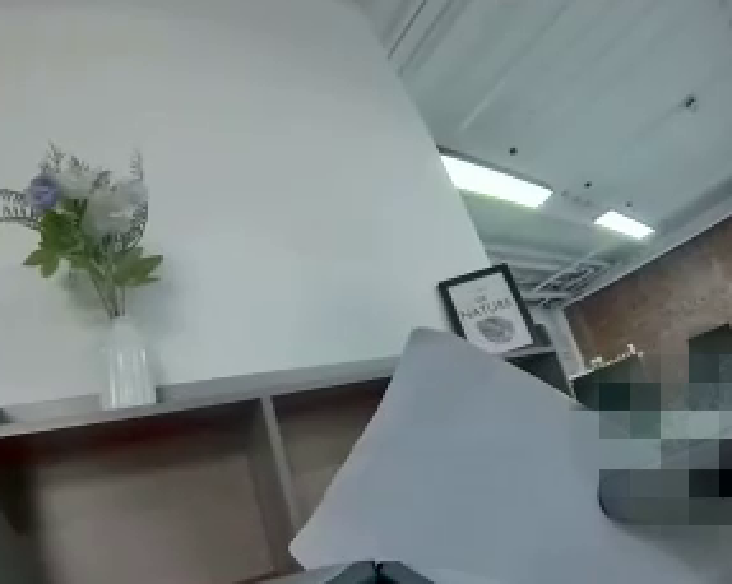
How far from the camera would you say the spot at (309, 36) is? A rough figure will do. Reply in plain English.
4 feet.

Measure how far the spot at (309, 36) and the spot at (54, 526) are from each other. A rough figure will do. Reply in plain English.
Around 5 feet, point to point.

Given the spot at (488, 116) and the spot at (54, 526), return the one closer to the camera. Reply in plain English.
Closer: the spot at (54, 526)

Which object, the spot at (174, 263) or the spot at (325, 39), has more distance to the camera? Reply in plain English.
The farther one is the spot at (325, 39).

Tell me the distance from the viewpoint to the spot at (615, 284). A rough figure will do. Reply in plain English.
Looks like 19 feet.

